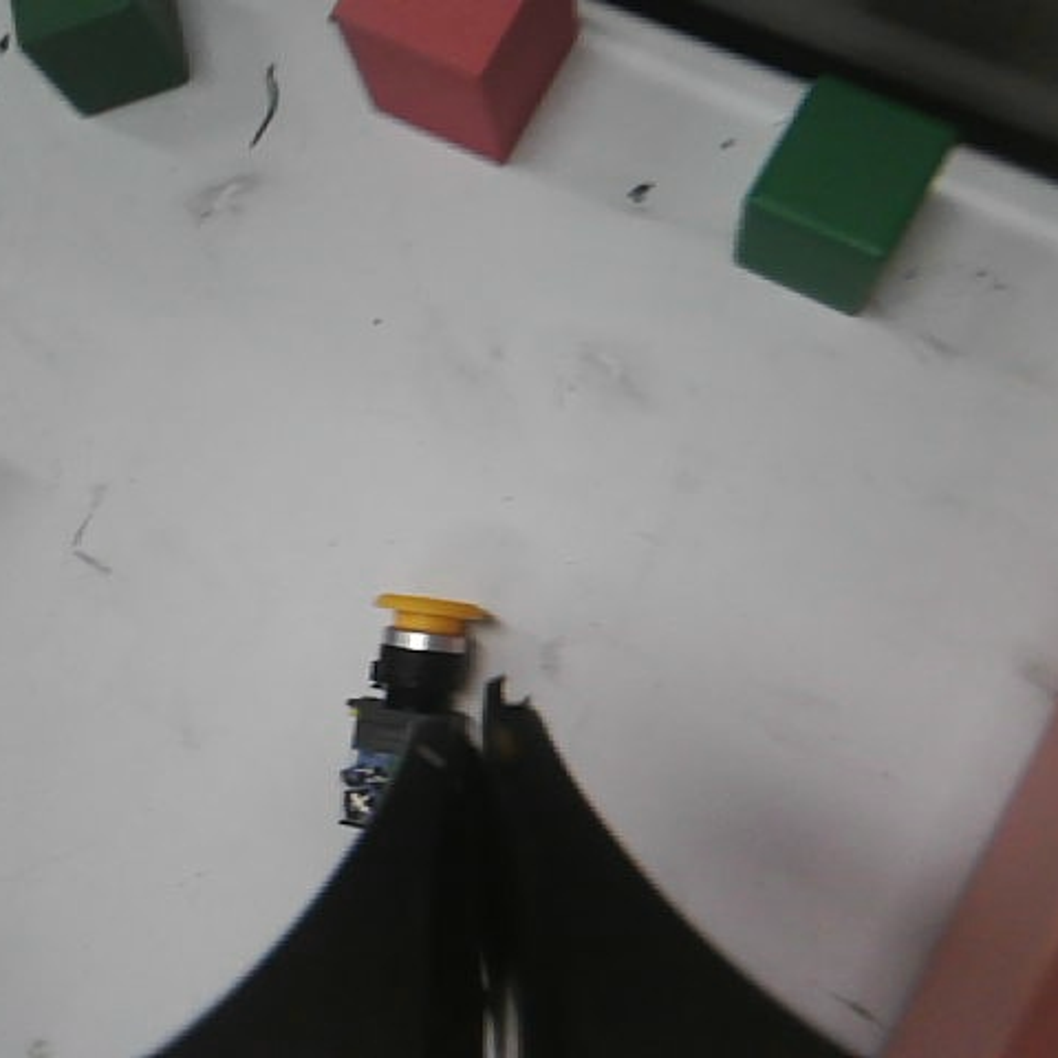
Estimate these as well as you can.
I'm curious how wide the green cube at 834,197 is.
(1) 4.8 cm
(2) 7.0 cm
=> 1
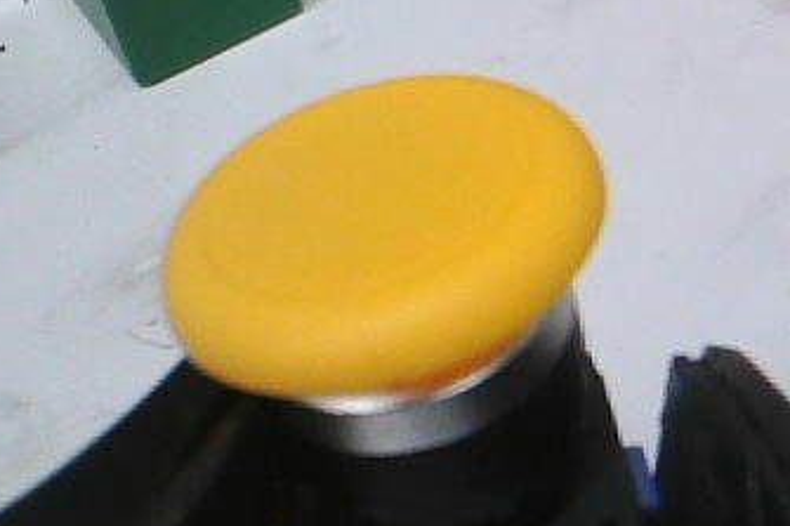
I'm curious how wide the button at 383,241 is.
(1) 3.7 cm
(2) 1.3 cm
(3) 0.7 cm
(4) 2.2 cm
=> 1
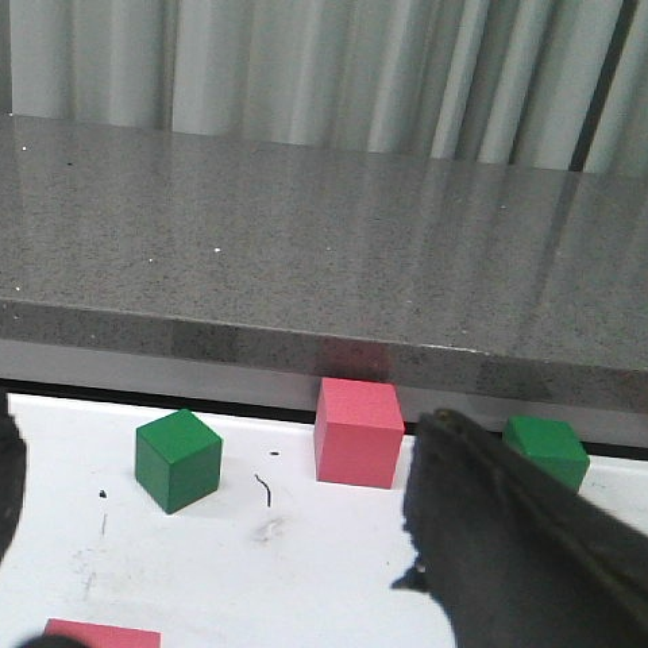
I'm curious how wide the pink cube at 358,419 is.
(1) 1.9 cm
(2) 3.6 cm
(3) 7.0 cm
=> 3
